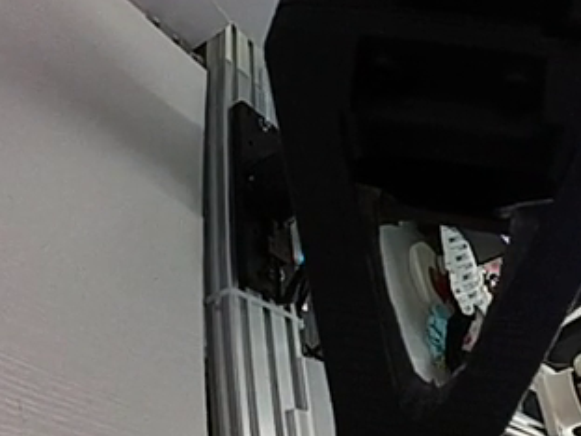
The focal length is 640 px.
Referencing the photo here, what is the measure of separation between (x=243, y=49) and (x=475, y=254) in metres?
0.440

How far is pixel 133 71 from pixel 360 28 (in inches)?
17.98

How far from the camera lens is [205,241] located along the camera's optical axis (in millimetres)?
529

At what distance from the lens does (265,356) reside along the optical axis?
49.6cm

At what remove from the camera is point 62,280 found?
376 millimetres

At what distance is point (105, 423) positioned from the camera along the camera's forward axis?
0.356 metres

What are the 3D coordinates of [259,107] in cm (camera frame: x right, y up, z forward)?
(-3.3, 11.4, 65.2)

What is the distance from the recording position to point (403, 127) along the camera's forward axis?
0.103 meters

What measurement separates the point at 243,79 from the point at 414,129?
56.7cm

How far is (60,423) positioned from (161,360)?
0.330 ft

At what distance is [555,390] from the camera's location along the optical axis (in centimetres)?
103.1

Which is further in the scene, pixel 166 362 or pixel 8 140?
pixel 166 362

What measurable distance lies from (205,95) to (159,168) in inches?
5.19

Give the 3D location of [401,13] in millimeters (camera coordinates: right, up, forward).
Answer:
(18, 33, 98)

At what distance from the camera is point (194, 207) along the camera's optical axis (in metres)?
0.523

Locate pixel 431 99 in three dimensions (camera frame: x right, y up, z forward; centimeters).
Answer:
(2.3, 2.0, 10.2)

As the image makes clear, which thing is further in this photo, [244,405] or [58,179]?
[244,405]

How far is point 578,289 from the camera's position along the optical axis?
0.087m

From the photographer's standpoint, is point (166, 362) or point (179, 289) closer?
point (166, 362)

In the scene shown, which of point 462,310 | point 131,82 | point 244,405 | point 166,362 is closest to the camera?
point 166,362

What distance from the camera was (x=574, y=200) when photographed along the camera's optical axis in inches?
3.49

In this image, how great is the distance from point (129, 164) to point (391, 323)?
15.96 inches

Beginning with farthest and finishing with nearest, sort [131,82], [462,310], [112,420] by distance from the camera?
[462,310]
[131,82]
[112,420]
